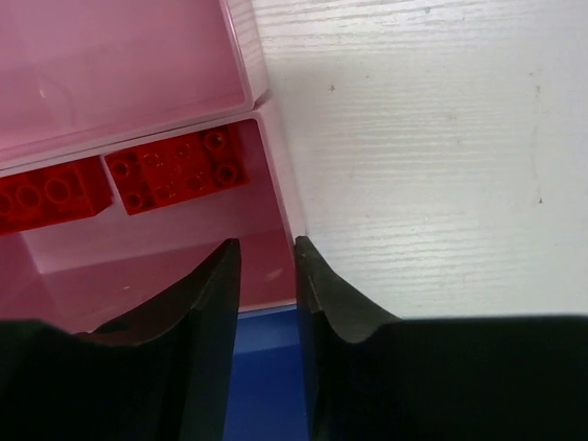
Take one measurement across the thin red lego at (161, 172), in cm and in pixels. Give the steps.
True span ≈ 6.2 cm
Edge pixels: (116, 185), (240, 152)
Apparent span = √((240 - 116)² + (185 - 152)²) = 128 px
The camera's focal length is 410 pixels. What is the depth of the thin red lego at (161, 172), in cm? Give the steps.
Depth = focal length × true span / apparent span = 410 × 6.2 / 128 = 19.9 cm
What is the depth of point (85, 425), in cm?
4.2
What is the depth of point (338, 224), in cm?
22.4
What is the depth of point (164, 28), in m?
0.194
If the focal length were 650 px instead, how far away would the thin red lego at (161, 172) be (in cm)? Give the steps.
Depth = focal length × true span / apparent span = 650 × 6.2 / 128 = 31.5 cm
